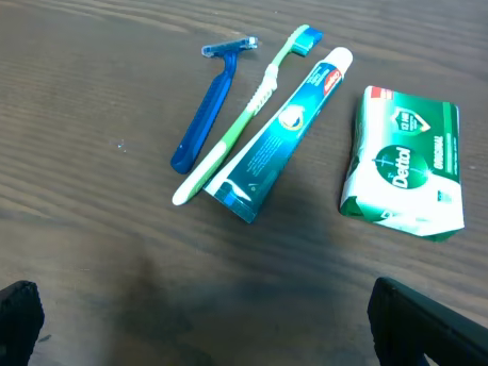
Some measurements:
The arm brings its fingertips to the blue razor by translating the gripper 1.0 inches right, 1.6 inches up and 8.4 inches forward.
The arm brings its fingertips to the green-and-white toothbrush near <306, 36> by translating the gripper 3.4 inches right, 2.0 inches up and 8.6 inches forward.
In the pointing direction, the distance still to close between the jaws and the toothpaste tube near <240, 185> is 4.1 inches.
Relative to my fingers, the toothpaste tube near <240, 185> is on my right.
